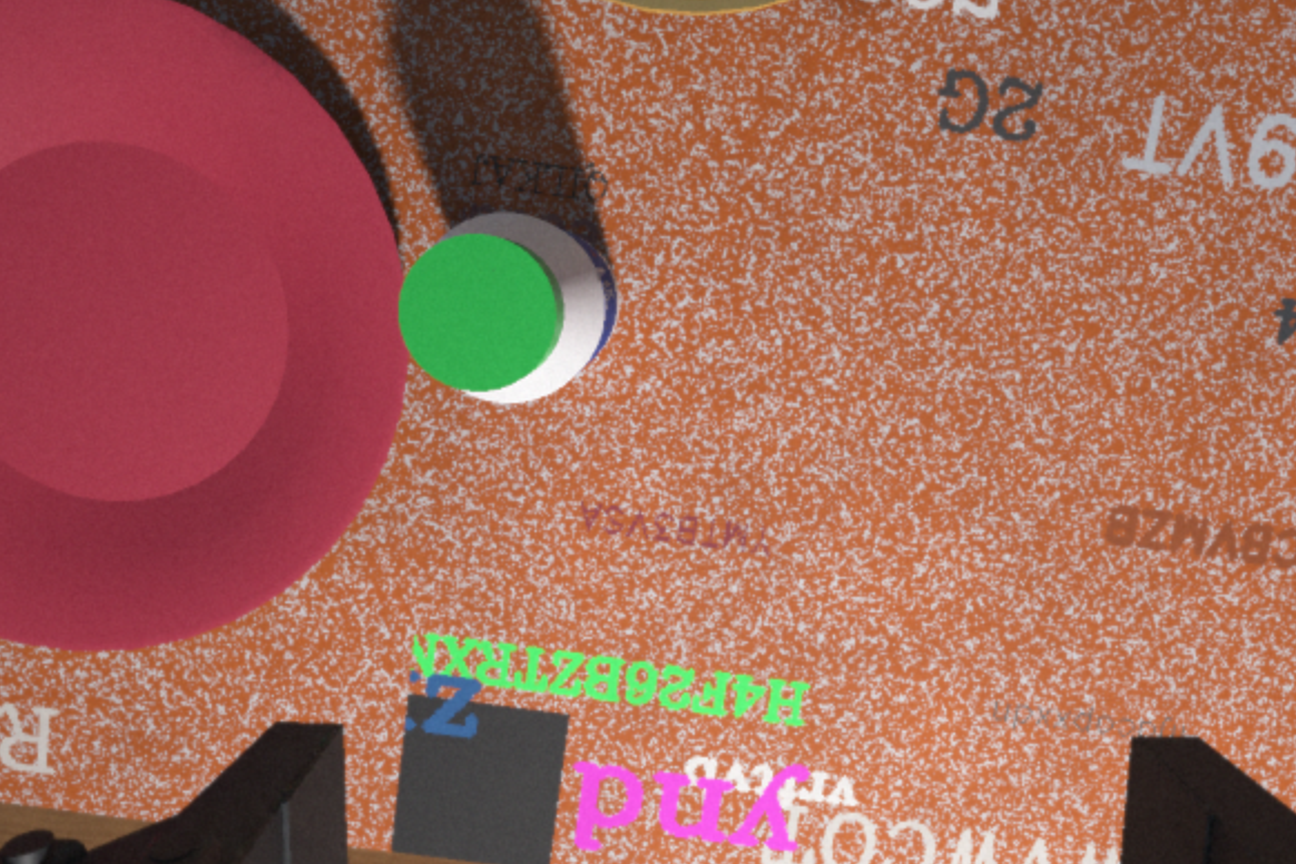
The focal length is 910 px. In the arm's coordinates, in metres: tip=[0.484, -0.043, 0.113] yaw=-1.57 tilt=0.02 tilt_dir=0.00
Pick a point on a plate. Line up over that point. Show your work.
Plate: at (159, 319)
Where the gripper would land: (702, 518)
Error right in the image ≈ -0.161 m
Error up in the image ≈ 0.058 m
Image right, in the arm's axes = (cos(yaw), sin(yaw)) = (cos(-1.57), sin(-1.57)) = (0.001, -1.000)
Image up, in the arm's axes = (-sin(yaw), cos(yaw)) = (1.000, 0.001)
Move = error right · image right + error up · image up = -0.161 · (0.001, -1.000) + 0.058 · (1.000, 0.001) = (0.058, 0.161) m
Target = tip + move = (0.484, -0.043) + (0.058, 0.161) = (0.542, 0.118) m
Distance to move = √(0.058² + 0.161²) = 0.171 m
Lined up to begin with (within 0.02 m)? 0.171 ≥ 0.02, so no
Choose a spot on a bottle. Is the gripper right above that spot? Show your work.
Bottle: at (508, 308)
Where the gripper would land: (702, 518)
Error right in the image ≈ -0.041 m
Error up in the image ≈ 0.066 m
Image right, in the arm's axes = (cos(yaw), sin(yaw)) = (cos(-1.57), sin(-1.57)) = (0.001, -1.000)
Image up, in the arm's axes = (-sin(yaw), cos(yaw)) = (1.000, 0.001)
Move = error right · image right + error up · image up = -0.041 · (0.001, -1.000) + 0.066 · (1.000, 0.001) = (0.066, 0.041) m
Target = tip + move = (0.484, -0.043) + (0.066, 0.041) = (0.550, -0.002) m
Distance to move = √(0.066² + 0.041²) = 0.078 m
Lined up (within 0.02 m)? 0.078 ≥ 0.02, so no
